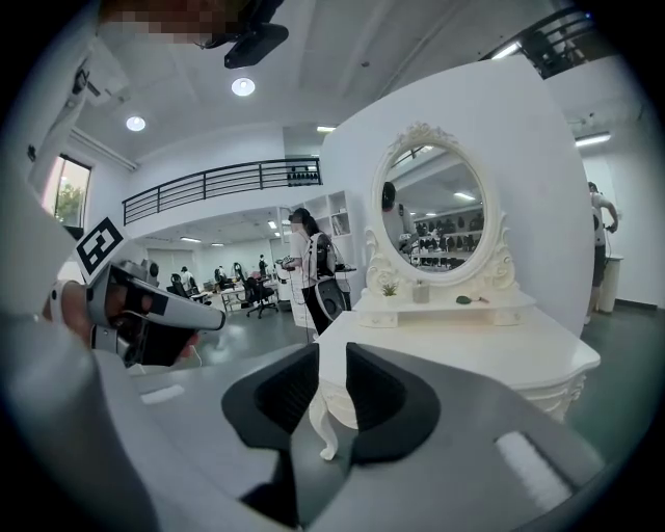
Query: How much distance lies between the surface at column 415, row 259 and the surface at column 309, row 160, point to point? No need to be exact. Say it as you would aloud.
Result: four thousand four hundred ninety-five millimetres
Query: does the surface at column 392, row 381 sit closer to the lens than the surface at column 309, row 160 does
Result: yes
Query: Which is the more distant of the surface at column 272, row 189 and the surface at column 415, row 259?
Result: the surface at column 272, row 189
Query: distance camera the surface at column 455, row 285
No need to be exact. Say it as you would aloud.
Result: five hundred forty-three millimetres
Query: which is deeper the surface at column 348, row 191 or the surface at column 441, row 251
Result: the surface at column 348, row 191
